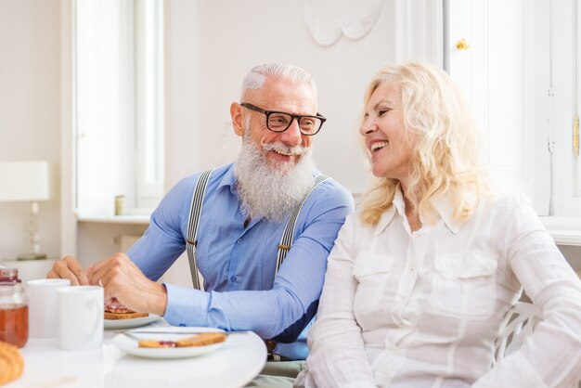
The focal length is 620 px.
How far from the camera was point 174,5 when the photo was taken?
3.56 metres

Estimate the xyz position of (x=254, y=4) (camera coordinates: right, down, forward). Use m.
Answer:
(-0.18, -0.97, 3.17)

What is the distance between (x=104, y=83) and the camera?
14.6 ft

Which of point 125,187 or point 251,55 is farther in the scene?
point 125,187

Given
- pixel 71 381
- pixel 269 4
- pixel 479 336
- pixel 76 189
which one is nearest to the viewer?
pixel 71 381

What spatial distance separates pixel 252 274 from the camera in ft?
6.65

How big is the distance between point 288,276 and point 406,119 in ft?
1.78

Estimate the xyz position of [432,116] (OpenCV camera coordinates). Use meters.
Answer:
(0.39, -0.21, 1.68)

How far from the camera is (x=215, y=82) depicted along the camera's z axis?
11.1 feet

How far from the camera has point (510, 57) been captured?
248cm

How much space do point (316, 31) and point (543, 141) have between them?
111cm

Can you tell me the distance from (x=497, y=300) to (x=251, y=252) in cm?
82

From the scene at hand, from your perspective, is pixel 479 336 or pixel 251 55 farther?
pixel 251 55

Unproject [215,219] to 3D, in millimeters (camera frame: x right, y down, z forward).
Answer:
(-252, 86, 2082)

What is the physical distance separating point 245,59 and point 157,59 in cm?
146

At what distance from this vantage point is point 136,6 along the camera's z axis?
4547mm

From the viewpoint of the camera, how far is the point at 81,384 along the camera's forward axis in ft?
3.39

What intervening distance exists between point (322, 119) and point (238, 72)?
1307 millimetres

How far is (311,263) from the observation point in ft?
5.83

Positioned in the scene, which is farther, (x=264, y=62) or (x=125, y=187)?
(x=125, y=187)

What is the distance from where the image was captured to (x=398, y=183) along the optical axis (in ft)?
5.90

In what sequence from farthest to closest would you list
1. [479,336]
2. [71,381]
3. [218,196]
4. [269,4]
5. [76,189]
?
1. [76,189]
2. [269,4]
3. [218,196]
4. [479,336]
5. [71,381]

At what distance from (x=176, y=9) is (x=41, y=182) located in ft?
5.65
